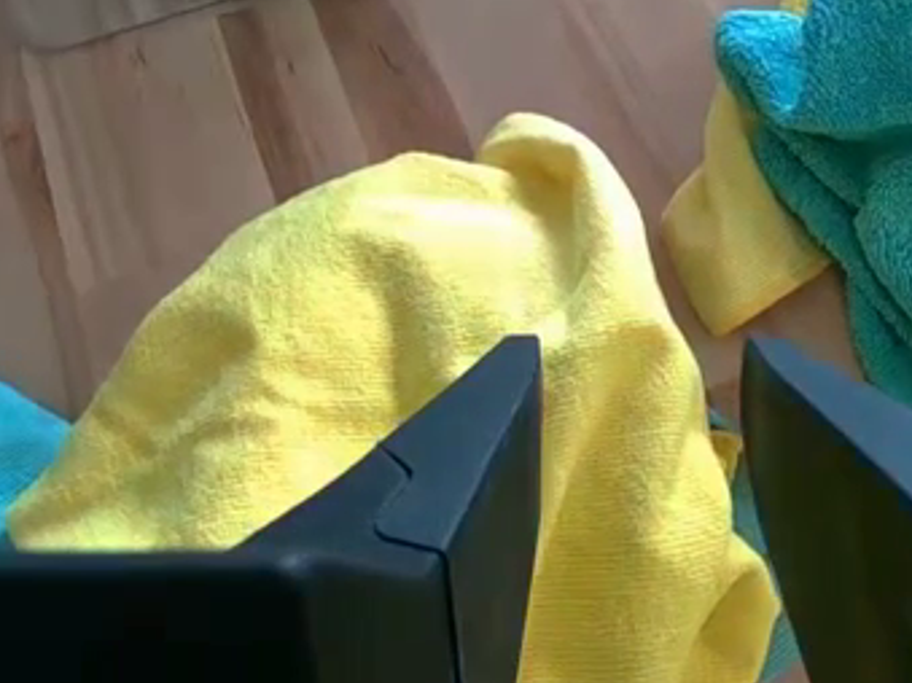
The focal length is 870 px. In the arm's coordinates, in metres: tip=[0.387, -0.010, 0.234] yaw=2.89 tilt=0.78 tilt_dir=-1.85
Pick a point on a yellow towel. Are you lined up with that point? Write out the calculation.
Yellow towel: pixel (391, 329)
Spot straight below the gripper: (594, 510)
Offset right in the image ≈ -0.066 m
Offset up in the image ≈ 0.057 m
Image right, in the arm's axes = (cos(yaw), sin(yaw)) = (cos(2.89), sin(2.89)) = (-0.969, 0.249)
Image up, in the arm's axes = (-sin(yaw), cos(yaw)) = (-0.249, -0.969)
Move = offset right × image right + offset up × image up = -0.066 × (-0.969, 0.249) + 0.057 × (-0.249, -0.969) = (0.050, -0.072) m
Target = tip + move = (0.387, -0.010) + (0.050, -0.072) = (0.437, -0.082) m
Distance to move = √(0.050² + (-0.072)²) = 0.088 m
Lined up (within 0.02 m)? 0.088 ≥ 0.02, so no
